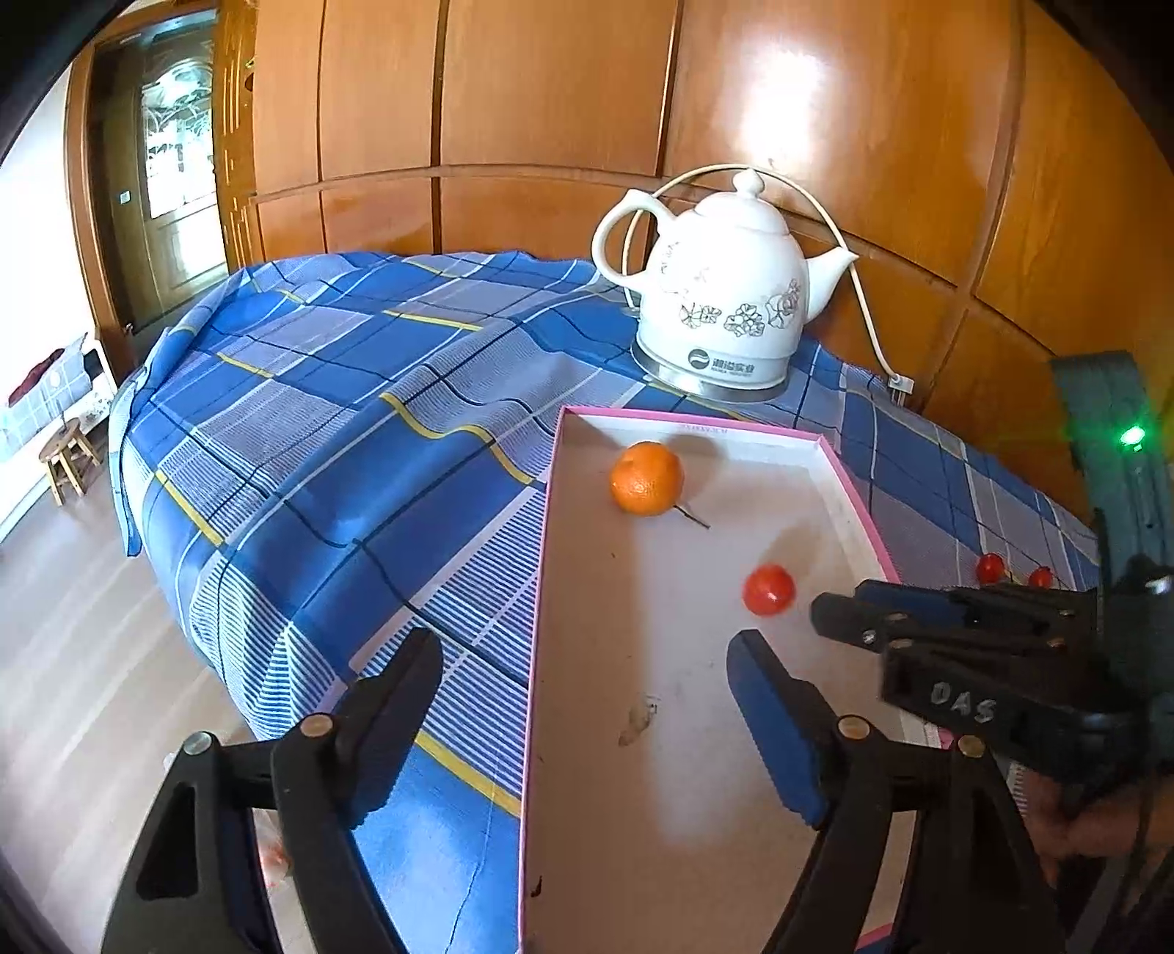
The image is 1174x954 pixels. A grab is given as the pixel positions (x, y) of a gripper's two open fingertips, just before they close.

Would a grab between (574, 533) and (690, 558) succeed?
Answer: No

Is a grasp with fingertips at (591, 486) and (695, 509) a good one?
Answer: Yes

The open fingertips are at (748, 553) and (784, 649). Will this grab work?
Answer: Yes

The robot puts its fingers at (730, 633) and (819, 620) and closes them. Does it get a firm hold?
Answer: No

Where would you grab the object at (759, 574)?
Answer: [[728, 574], [801, 624]]

